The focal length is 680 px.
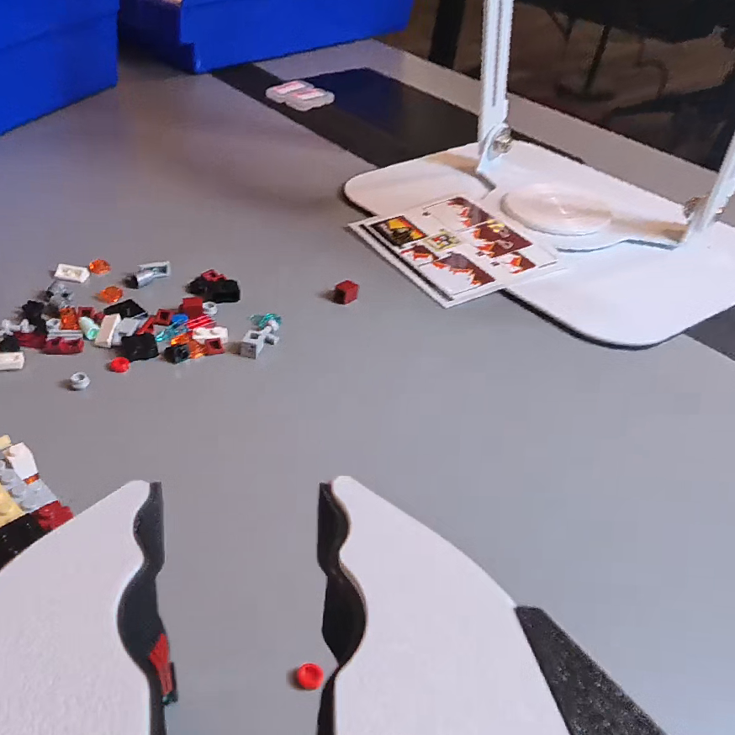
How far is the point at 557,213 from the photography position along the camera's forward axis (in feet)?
1.499

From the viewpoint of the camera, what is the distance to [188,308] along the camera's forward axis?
1.111 feet

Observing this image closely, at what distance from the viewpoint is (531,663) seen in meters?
0.083

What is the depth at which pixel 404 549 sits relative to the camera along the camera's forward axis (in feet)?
0.342

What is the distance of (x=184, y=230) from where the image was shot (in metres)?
0.420

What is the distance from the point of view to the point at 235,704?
7.05 inches

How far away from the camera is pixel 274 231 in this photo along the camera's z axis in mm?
428

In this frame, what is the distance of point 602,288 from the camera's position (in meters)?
0.405

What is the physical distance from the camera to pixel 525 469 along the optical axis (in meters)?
0.283
